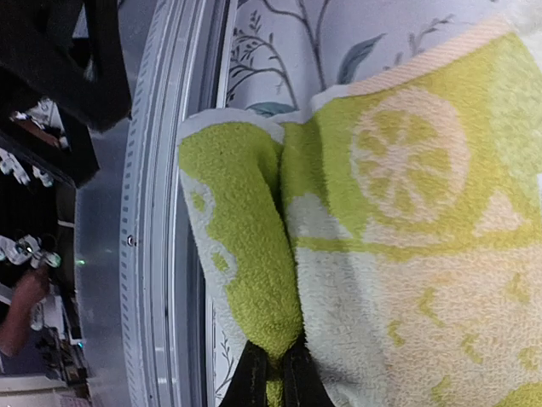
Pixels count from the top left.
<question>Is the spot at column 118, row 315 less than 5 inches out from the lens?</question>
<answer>No.</answer>
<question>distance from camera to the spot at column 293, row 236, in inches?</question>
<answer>~3.5 inches.</answer>
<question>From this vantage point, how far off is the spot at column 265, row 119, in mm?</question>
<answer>~100 millimeters.</answer>
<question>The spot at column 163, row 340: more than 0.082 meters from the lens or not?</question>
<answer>Yes.</answer>
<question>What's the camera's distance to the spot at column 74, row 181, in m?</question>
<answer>~0.109 meters.</answer>
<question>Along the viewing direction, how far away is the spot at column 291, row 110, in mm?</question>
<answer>~122 millimeters.</answer>
